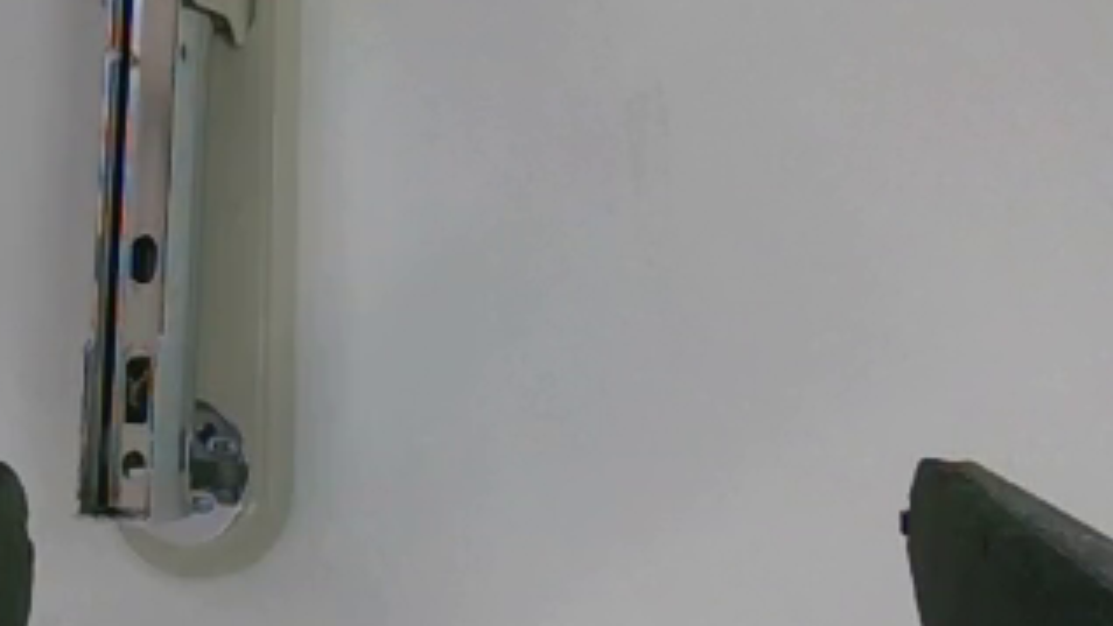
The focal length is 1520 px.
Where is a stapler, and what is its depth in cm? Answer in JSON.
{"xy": [162, 169], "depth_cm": 27.2}
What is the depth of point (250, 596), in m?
0.296
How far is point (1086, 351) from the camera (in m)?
0.250
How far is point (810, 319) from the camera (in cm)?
26.4
